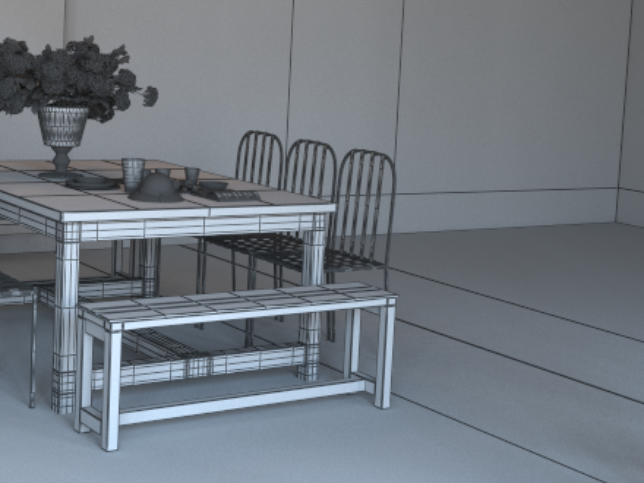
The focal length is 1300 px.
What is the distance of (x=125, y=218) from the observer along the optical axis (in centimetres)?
511

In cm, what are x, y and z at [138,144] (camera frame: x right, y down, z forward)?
(-124, -66, 896)

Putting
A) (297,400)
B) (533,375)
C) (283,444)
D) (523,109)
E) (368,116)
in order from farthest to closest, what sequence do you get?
(523,109) > (368,116) > (533,375) > (297,400) > (283,444)

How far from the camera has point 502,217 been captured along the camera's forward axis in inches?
427

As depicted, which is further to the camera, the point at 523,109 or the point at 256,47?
the point at 523,109

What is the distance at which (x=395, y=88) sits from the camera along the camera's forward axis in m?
10.1

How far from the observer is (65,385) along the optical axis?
202 inches

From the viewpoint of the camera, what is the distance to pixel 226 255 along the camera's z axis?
8.89 metres

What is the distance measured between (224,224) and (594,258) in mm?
4744

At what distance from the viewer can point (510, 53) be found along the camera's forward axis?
10.6 metres

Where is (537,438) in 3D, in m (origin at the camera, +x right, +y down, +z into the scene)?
(0.84, 0.77, 5.04)

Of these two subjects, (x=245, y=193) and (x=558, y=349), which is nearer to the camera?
(x=245, y=193)

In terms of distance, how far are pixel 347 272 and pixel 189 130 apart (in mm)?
1629

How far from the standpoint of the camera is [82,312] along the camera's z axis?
15.9ft

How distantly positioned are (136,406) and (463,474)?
56.1 inches

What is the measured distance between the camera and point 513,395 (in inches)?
222

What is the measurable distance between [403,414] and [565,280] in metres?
3.50

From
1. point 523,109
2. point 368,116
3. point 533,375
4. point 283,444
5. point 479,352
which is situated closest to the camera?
point 283,444

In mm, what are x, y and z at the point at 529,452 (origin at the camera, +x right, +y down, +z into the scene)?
(777, 793, 4852)

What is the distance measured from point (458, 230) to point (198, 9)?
2931 millimetres

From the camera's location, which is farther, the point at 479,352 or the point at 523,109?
the point at 523,109

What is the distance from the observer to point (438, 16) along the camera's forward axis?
10164 millimetres

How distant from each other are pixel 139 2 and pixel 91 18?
14.2 inches
